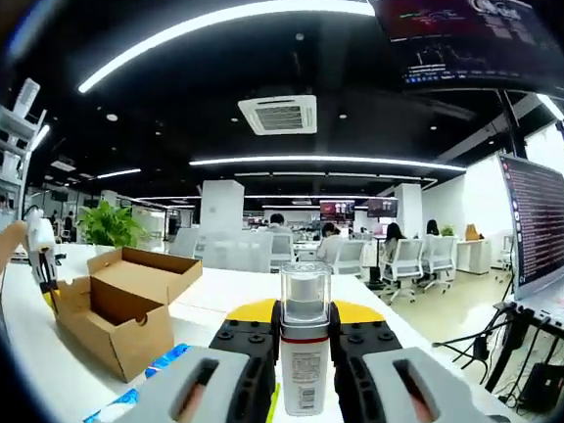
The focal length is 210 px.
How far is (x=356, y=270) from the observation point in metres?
2.723

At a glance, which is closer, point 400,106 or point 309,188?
point 400,106

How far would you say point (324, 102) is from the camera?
2.403 metres

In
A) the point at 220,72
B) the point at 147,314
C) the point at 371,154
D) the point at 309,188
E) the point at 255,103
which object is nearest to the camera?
the point at 147,314

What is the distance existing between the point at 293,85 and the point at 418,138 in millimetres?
2489

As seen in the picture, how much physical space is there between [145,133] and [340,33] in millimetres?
3405

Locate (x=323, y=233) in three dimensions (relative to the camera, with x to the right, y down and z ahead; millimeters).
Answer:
(611, 326, 2989)

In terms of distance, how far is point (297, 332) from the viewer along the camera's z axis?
0.091 m

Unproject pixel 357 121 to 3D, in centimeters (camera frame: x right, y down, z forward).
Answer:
(113.5, -136.6, 277.2)

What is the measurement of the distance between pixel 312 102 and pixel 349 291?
2.141 m

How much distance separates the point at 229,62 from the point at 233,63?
46mm

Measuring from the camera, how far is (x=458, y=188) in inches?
147.91

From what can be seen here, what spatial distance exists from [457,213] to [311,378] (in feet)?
18.523

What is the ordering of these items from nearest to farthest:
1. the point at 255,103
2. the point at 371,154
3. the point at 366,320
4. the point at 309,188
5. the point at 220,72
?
1. the point at 366,320
2. the point at 220,72
3. the point at 255,103
4. the point at 371,154
5. the point at 309,188

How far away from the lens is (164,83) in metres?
1.889

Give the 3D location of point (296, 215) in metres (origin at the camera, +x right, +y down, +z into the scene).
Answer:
(0.343, 0.106, 4.958)

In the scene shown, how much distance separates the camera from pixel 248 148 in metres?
3.774

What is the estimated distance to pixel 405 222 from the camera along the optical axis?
15.494 feet

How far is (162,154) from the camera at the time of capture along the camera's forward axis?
148.56 inches

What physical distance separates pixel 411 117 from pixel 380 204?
1578 mm

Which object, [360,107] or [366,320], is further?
[360,107]

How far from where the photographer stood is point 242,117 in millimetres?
2771

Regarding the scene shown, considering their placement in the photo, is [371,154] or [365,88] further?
[371,154]
